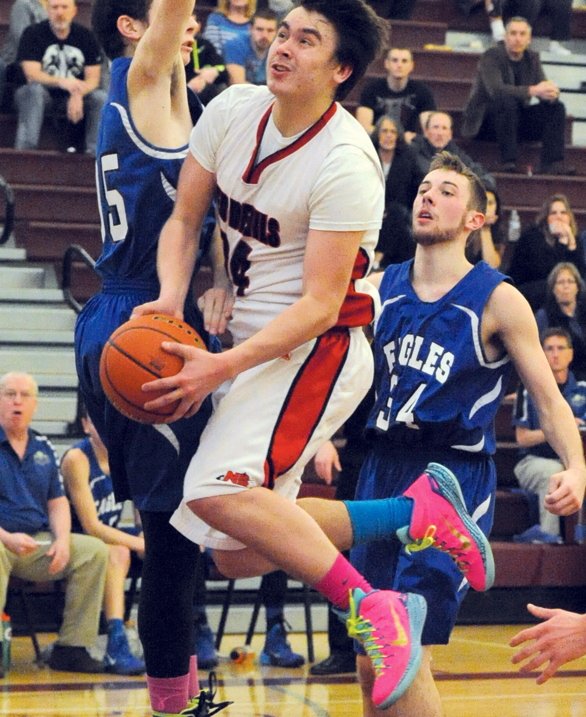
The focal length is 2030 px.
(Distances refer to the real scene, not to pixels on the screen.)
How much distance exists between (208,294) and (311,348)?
1.06 feet

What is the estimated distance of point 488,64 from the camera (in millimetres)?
14525

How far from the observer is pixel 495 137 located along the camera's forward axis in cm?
1483

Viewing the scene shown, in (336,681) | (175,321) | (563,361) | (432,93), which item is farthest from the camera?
(432,93)

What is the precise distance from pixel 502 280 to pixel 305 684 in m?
3.97

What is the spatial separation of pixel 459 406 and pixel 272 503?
107 cm

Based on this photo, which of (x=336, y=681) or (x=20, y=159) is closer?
(x=336, y=681)

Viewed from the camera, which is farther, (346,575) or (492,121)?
(492,121)

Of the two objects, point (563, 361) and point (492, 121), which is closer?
point (563, 361)

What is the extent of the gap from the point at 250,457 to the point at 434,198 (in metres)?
1.34

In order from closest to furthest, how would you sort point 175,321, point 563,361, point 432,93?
point 175,321
point 563,361
point 432,93

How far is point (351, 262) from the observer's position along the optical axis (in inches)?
192

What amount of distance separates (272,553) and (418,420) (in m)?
1.03

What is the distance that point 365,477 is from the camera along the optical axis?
231 inches

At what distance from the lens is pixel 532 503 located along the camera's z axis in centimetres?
1175

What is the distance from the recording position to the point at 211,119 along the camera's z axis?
4962 millimetres

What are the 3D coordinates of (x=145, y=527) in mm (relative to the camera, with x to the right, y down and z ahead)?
(-374, 427, 5165)

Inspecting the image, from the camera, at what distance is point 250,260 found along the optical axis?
5.00 meters

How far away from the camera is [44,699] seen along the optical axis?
882 cm

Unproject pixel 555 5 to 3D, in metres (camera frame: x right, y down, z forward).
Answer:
(2.18, -2.93, 16.83)

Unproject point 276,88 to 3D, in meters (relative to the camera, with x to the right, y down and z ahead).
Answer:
(-0.04, -0.66, 4.92)

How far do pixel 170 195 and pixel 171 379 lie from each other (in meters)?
0.66

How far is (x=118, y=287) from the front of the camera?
5.17 m
